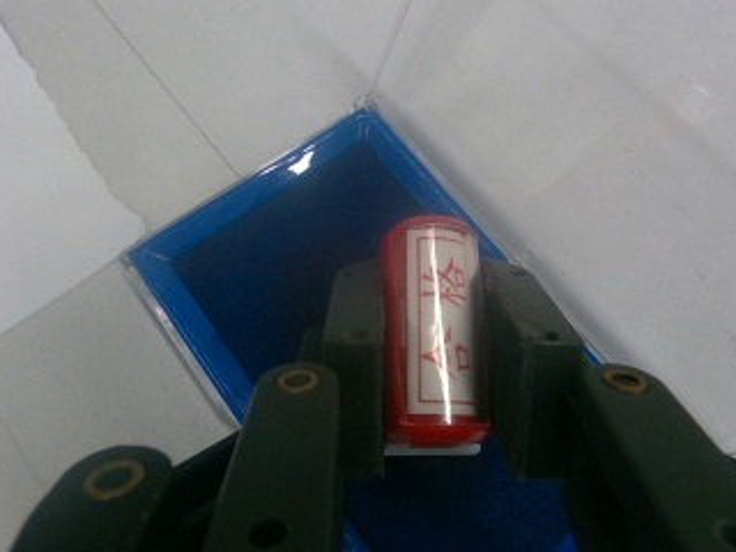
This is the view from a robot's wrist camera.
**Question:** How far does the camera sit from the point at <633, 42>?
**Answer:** ~19 centimeters.

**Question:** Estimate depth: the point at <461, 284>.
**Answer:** ~9 centimeters.

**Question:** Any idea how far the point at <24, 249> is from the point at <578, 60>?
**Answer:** ~20 centimeters.

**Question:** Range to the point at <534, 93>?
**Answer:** ~18 centimeters.

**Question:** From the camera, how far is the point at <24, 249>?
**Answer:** ~15 centimeters.

